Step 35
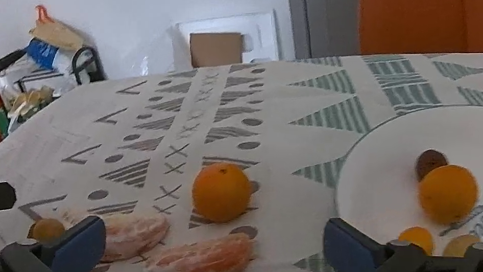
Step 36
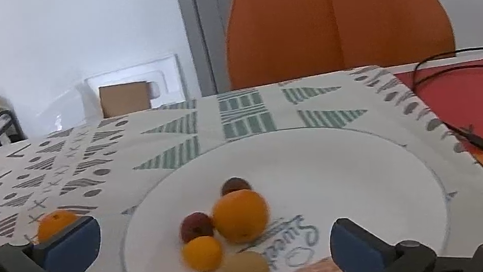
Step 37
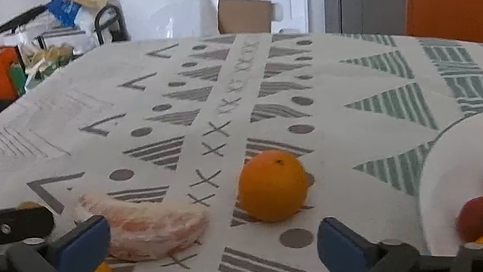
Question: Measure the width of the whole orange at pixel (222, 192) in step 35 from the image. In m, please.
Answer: approximately 0.042 metres

